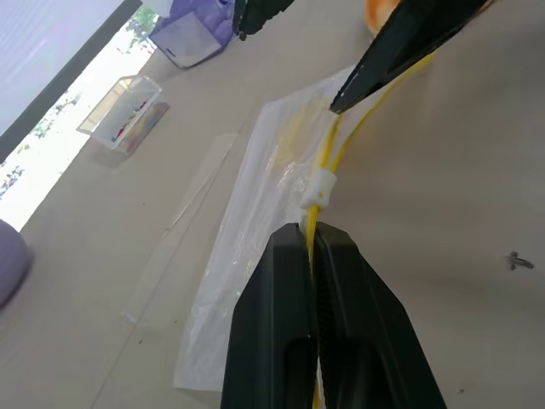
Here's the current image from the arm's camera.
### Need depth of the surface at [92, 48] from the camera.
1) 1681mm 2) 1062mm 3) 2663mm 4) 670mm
4

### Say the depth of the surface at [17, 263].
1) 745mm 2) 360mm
2

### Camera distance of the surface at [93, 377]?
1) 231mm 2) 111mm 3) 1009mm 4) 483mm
1

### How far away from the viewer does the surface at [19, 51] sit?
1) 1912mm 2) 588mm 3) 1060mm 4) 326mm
2

